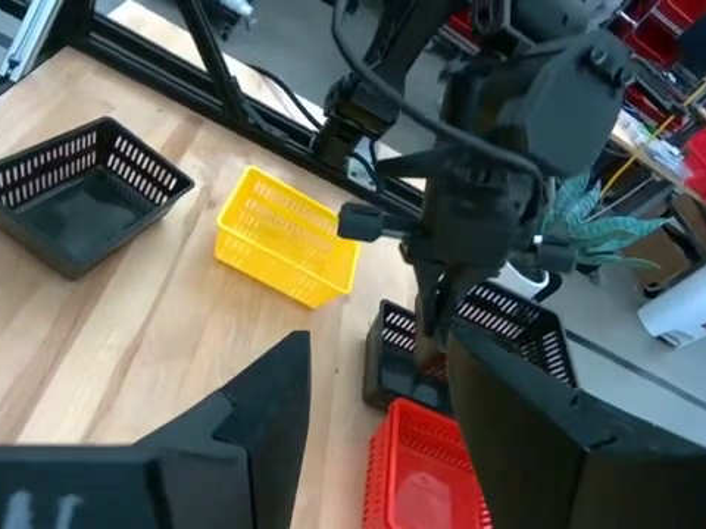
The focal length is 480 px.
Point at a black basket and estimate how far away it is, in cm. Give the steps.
Pixel: (74, 193)
Endpoints: (11, 235), (140, 140)
Size in pixels = √((140 − 11)² + (235 − 140)²) = 160 px
True size ≈ 15.0 cm
Distance from the camera = focal length × true size / size in pixels = 480 × 15.0 / 160 = 45.0 cm
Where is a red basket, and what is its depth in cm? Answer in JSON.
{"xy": [424, 491], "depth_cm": 44.5}
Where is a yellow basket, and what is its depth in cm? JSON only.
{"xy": [264, 218], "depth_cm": 56.0}
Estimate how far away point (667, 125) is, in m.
2.848
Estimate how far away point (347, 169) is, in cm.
68.4
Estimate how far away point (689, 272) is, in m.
3.117
